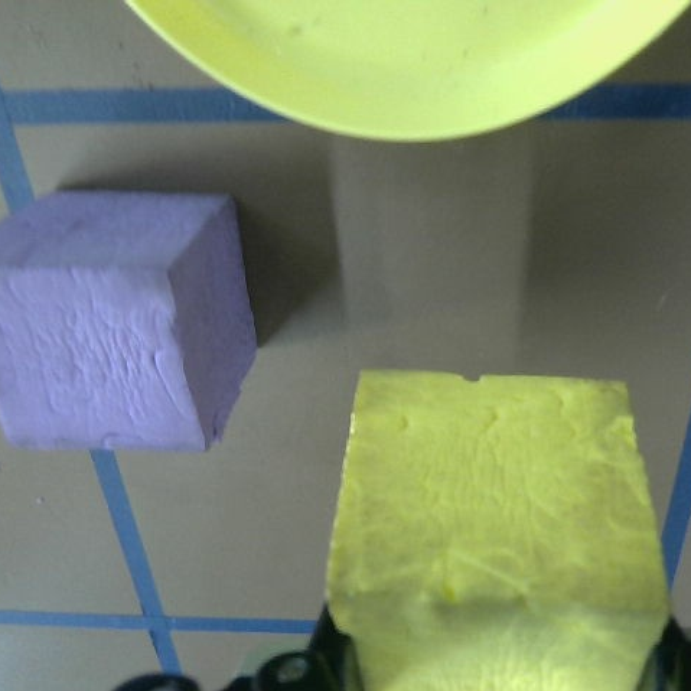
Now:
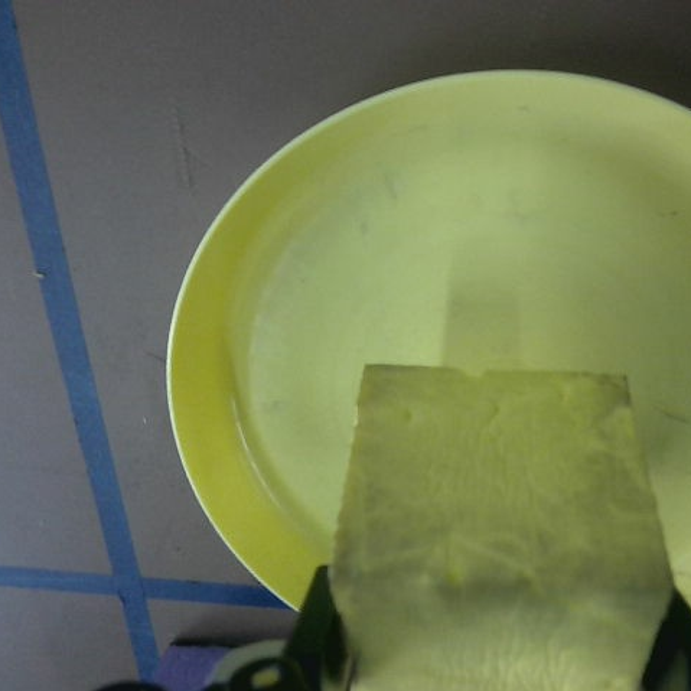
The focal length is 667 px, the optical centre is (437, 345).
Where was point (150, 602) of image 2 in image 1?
[18, 133]
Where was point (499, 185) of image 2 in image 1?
out of view
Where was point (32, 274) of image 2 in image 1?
out of view
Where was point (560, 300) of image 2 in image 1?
out of view
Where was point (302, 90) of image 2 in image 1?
out of view
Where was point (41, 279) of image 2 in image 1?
out of view
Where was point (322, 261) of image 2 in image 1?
out of view
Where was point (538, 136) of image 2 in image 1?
out of view
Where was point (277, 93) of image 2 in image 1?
out of view
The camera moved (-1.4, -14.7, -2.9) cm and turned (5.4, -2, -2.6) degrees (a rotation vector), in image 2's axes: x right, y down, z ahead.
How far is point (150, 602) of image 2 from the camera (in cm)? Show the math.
Match in image 1: (18, 133)
Lens distortion: small
With the camera's turn undone = (18, 133) rotated by (-5.4, 2, 2.6) degrees = (68, 187)
Parallax in y = 187 - 602 = -415 px
Pixels from centre = 187 - 345 = -158 px
Depth = (focal length * move down - pixels from centre * move ahead) / parallax = (667 * (-14.7) - (-158) * (-2.9)) / (-415) = (-9804.9 - 458.2) / (-415) = -10263.1 / (-415) = 24.7 cm
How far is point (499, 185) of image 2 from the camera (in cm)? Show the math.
Match in image 1: out of view, so can't triangulate
Estimated depth ≈ 17.0 cm
